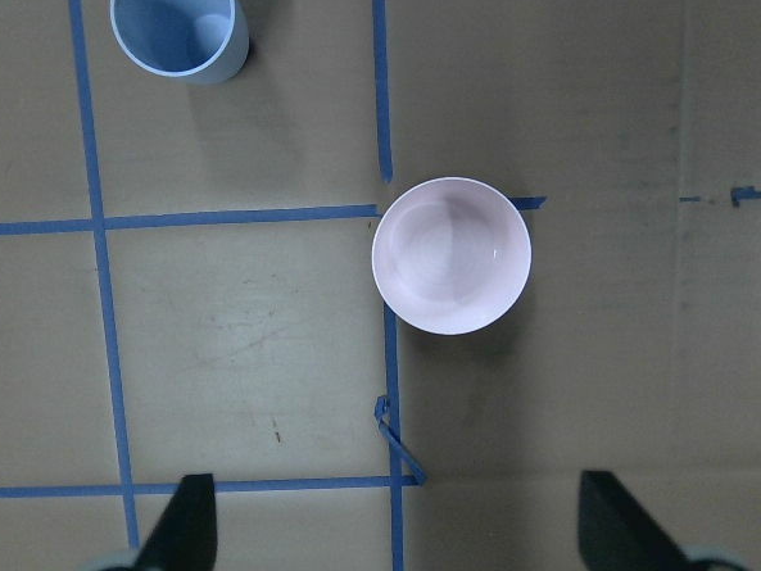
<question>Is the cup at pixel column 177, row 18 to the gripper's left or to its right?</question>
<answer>left</answer>
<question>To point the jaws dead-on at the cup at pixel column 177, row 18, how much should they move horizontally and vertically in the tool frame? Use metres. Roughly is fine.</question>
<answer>0.15 left; 0.21 up</answer>
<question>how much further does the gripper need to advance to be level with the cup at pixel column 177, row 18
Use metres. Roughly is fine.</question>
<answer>0.31</answer>
